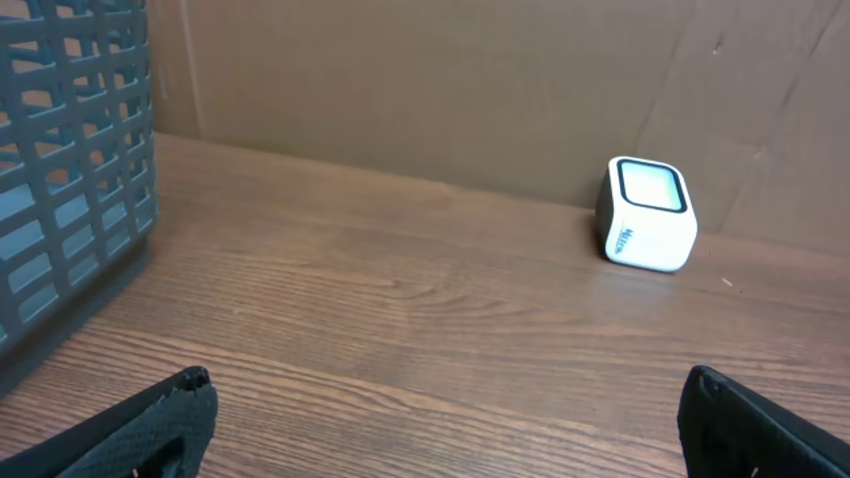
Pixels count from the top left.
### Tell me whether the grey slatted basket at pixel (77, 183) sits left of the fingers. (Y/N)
Y

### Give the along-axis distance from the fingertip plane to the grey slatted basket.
184 mm

